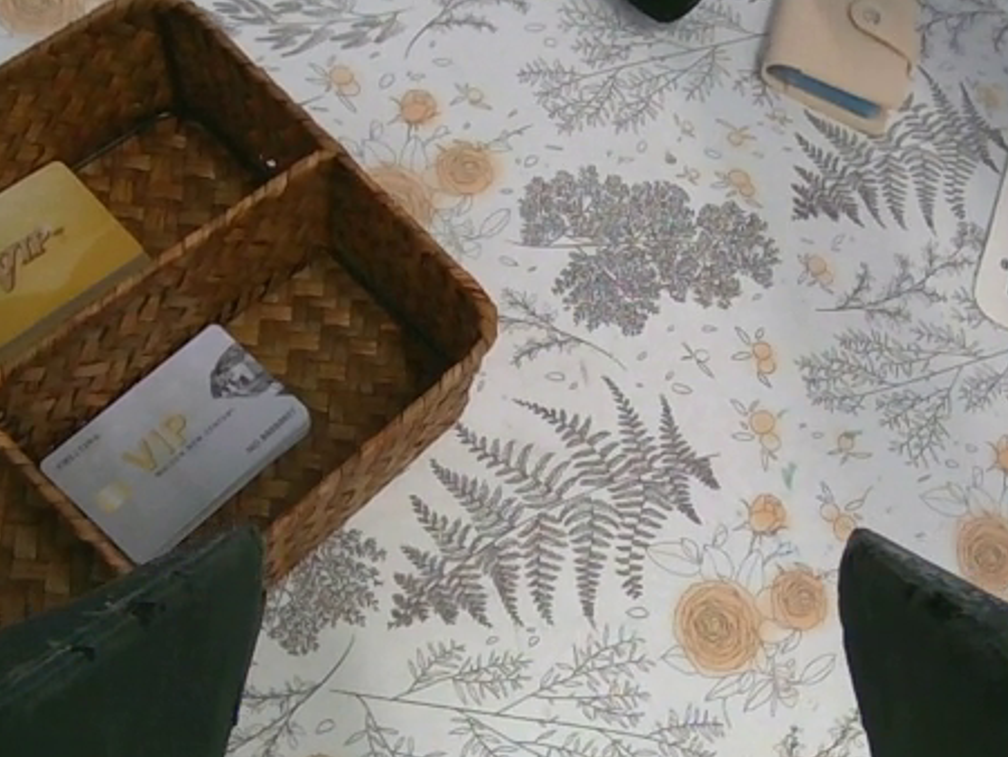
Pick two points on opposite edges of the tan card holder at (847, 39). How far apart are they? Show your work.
Physical size ≈ 8.8 cm
Opposite edges: (777, 6), (915, 65)
Size in pixels = sqrt((915 - 777)^2 + (65 - 6)^2) = 150 px
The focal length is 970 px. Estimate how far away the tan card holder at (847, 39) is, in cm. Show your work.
Depth = focal length * physical size / size in pixels = 970 * 8.8 / 150 = 56.9 cm
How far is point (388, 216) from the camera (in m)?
0.354
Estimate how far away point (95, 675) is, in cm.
9.5
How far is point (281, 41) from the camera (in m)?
0.453
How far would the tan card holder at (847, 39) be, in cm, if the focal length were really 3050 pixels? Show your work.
Depth = focal length * physical size / size in pixels = 3050 * 8.8 / 150 = 178.9 cm
